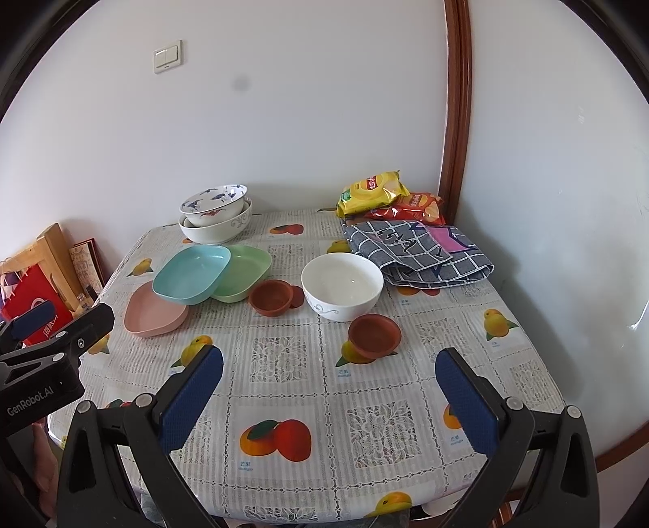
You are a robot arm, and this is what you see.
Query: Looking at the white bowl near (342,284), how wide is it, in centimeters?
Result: 12.2 centimeters
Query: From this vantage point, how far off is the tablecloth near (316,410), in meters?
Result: 0.268 meters
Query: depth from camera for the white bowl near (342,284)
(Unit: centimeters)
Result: 41.1 centimeters
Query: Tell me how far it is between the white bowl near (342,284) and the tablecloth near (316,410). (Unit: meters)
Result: 0.207 meters
